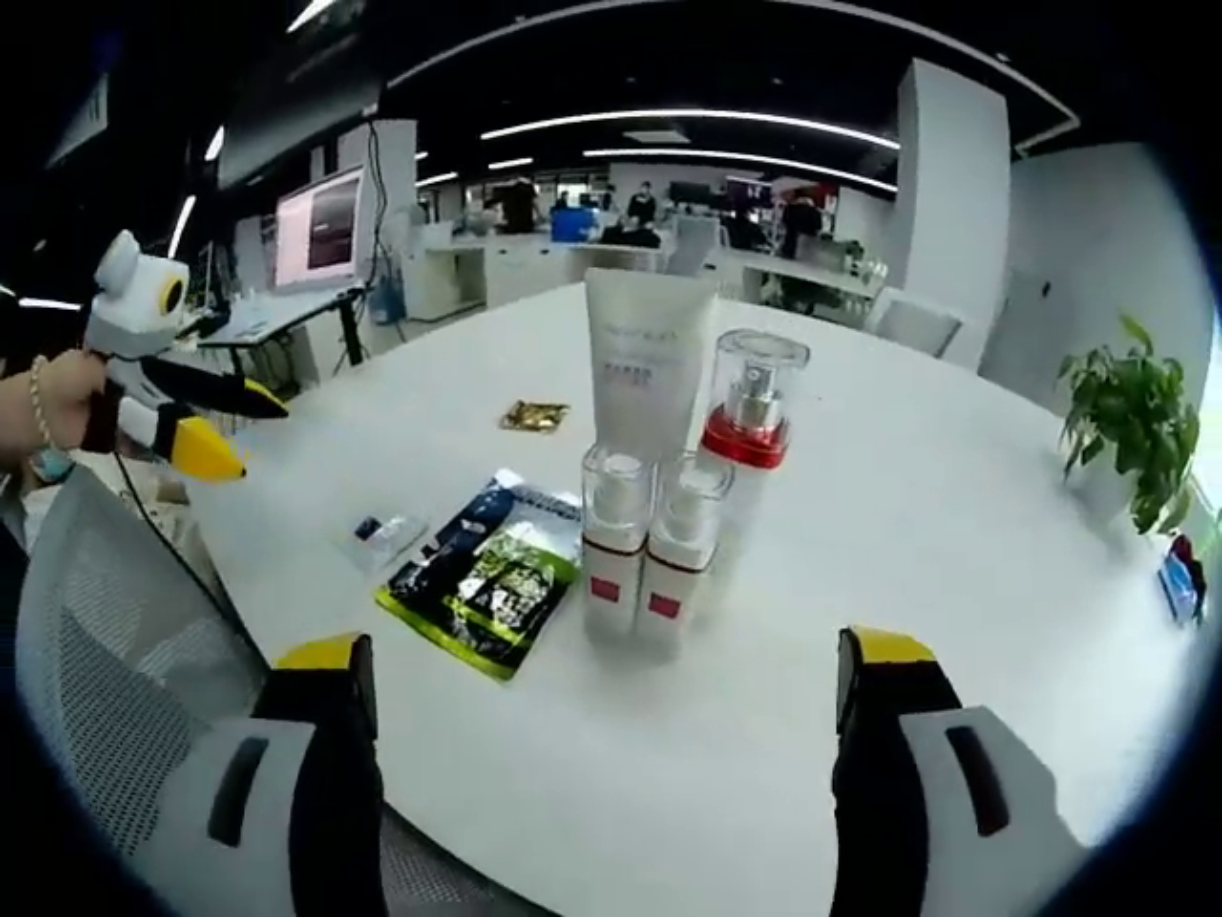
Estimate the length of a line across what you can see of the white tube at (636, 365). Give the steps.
Real size ≈ 5.0 cm
Edge pixels: (592, 362), (699, 371)
Size in pixels = √((699 − 592)² + (371 − 362)²) = 107 px
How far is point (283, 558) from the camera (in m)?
0.25
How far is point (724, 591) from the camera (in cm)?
21.1
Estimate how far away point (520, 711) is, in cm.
18.2
